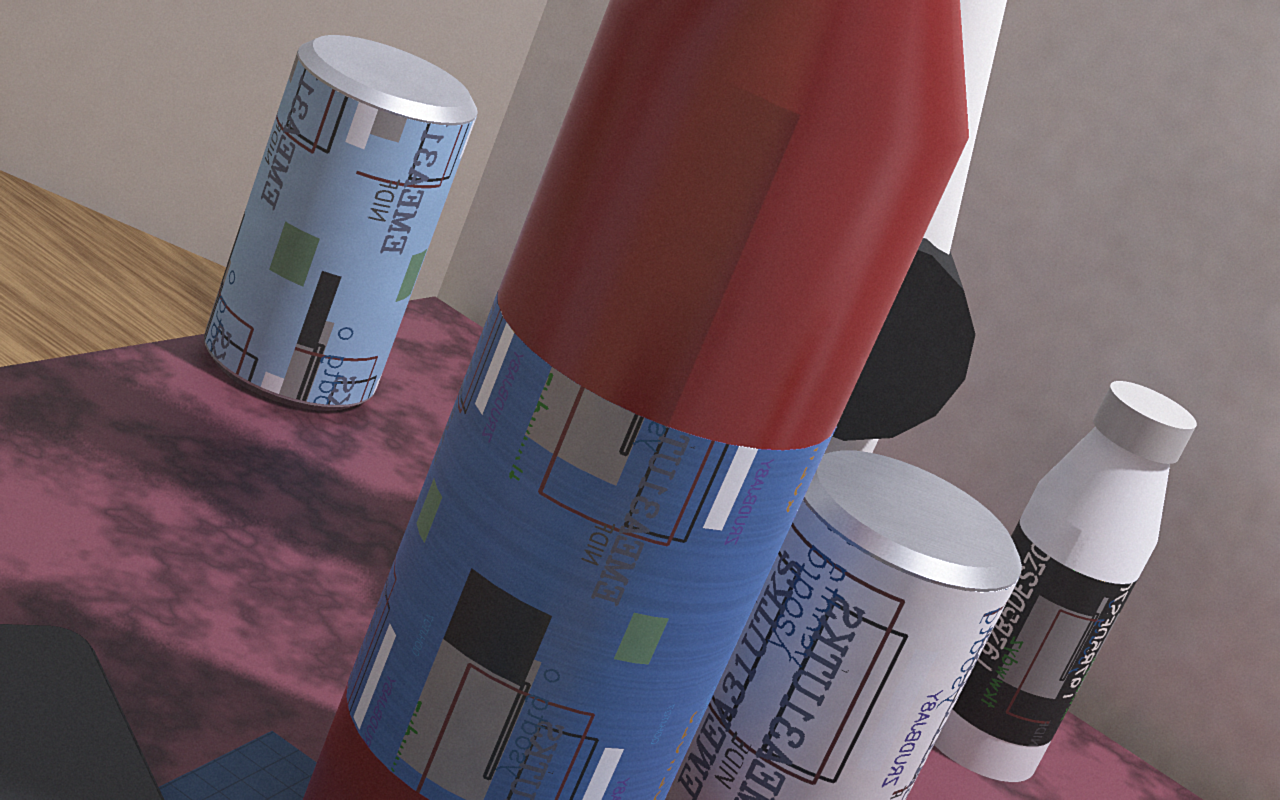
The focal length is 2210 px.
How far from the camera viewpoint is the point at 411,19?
3.04 meters

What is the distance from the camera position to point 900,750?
1.956 feet

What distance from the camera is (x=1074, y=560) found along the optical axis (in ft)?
2.34

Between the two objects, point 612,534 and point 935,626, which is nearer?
point 612,534

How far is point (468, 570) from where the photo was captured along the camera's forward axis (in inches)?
20.55

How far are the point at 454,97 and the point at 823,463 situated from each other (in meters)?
0.24

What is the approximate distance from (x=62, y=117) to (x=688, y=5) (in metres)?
2.85

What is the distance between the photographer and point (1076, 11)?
0.80m

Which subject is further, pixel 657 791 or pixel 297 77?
pixel 297 77

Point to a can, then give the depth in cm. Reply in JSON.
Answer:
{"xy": [338, 222], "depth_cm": 76.4}

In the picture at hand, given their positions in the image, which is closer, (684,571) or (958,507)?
(684,571)

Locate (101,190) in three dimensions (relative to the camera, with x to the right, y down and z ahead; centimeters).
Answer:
(-77.9, -30.3, 320.4)

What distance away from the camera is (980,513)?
2.008ft

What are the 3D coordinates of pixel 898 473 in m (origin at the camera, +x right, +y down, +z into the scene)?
(0.072, 0.020, 0.616)

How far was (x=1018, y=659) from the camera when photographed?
727 millimetres

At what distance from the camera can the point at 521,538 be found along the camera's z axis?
0.51 metres

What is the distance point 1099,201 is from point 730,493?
340 millimetres

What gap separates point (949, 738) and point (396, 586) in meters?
0.27
